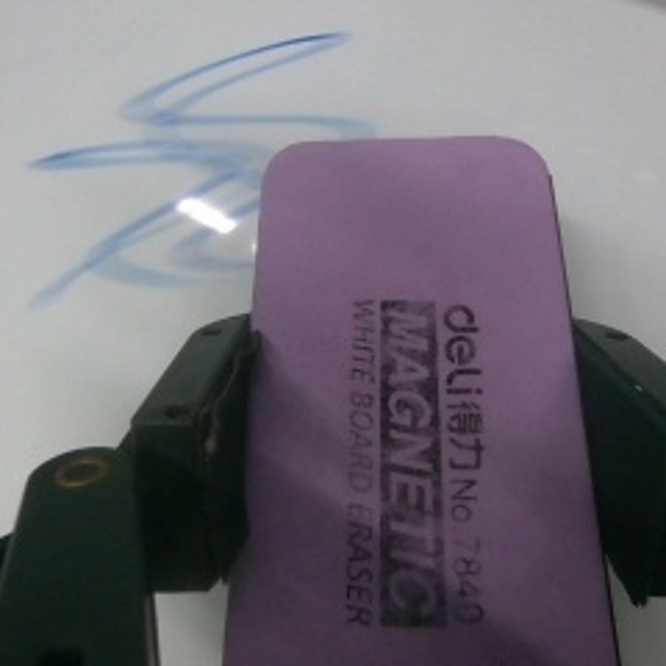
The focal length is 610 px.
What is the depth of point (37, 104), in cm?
15.3
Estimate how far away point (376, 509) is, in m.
0.079
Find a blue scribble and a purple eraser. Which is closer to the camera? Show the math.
Blue scribble: pixel (176, 142), depth ≈ 14.6 cm
Purple eraser: pixel (423, 561), depth ≈ 7.6 cm
Comparison: 7.6 < 14.6
Closer to the camera: purple eraser
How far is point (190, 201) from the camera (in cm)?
14.0
